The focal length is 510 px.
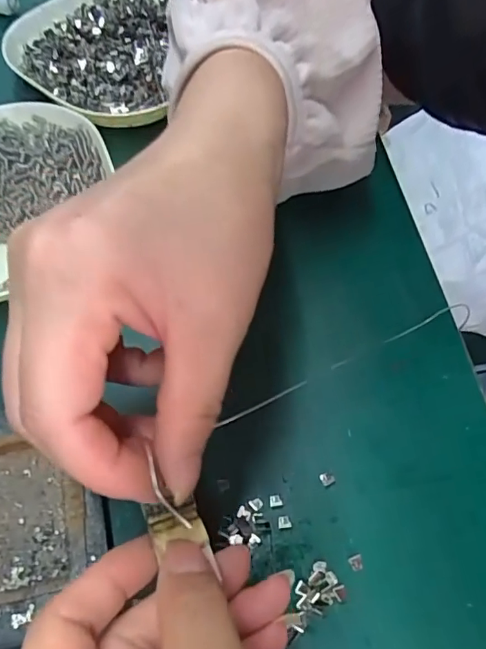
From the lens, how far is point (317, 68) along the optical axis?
227mm

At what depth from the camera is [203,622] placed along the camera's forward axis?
0.126 metres

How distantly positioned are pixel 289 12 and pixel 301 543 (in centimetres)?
22.4

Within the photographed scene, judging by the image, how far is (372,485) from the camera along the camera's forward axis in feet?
0.722

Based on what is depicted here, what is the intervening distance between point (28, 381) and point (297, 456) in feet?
0.440

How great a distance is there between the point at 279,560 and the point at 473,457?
100 millimetres

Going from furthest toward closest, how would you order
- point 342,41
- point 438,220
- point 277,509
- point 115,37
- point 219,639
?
1. point 438,220
2. point 115,37
3. point 342,41
4. point 277,509
5. point 219,639

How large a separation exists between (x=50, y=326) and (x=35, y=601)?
12.1 cm

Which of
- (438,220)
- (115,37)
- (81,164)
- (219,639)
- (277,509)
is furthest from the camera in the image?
(438,220)

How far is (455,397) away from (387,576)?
92 millimetres

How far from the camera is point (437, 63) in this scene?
0.263 m

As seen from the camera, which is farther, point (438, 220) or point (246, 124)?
point (438, 220)

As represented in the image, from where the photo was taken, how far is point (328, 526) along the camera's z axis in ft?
0.686

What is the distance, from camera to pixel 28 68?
357 millimetres

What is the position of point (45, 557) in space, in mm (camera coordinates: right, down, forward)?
(-82, 97, 199)

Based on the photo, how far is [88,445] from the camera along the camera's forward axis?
13.2cm

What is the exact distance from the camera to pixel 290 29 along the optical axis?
0.229m

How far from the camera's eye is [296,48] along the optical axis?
0.734 feet

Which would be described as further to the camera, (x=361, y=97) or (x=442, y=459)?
(x=361, y=97)

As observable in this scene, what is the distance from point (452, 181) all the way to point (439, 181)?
0.097ft

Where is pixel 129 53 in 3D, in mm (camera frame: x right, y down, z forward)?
(-78, -182, 378)

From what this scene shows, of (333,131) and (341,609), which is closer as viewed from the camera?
(341,609)

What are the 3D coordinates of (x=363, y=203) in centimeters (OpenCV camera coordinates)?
(6.7, -6.4, 29.3)
